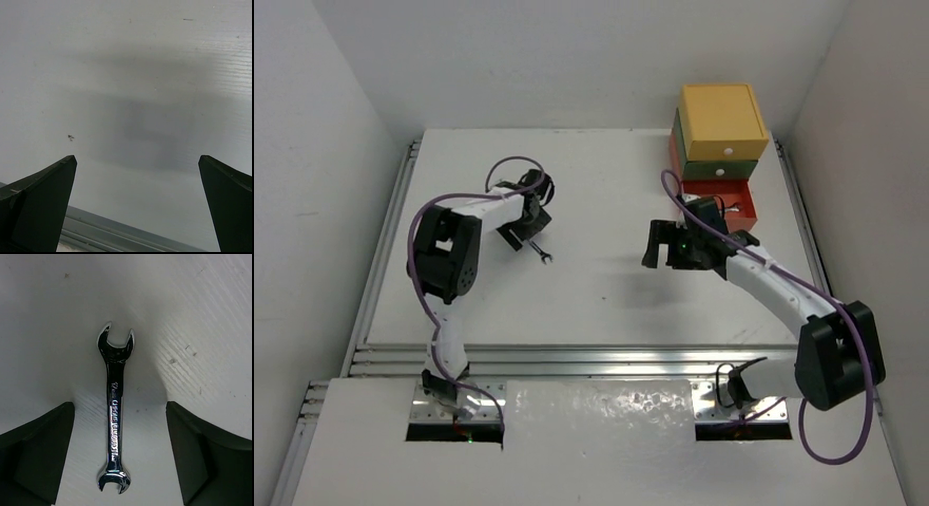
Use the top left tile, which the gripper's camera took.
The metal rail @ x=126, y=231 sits 18.8 cm from the gripper's fingertips.
